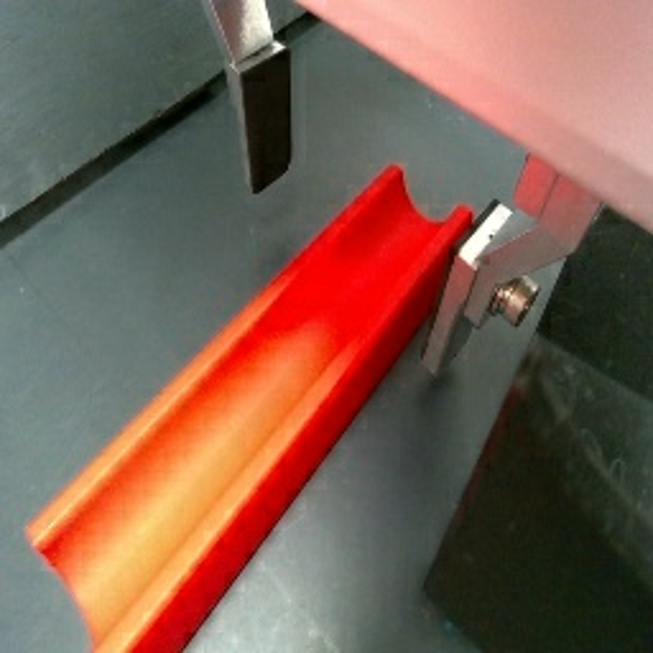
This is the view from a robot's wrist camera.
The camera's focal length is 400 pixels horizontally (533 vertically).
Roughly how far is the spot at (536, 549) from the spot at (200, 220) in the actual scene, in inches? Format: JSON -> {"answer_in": 6.4}
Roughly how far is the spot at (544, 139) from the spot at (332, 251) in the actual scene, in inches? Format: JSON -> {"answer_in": 3.0}
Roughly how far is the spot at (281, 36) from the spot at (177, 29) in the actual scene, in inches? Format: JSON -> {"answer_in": 2.9}
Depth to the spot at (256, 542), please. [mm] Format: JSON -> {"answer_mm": 111}
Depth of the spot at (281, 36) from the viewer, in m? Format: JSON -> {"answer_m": 0.271}
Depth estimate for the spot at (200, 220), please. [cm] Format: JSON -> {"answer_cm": 18.7}
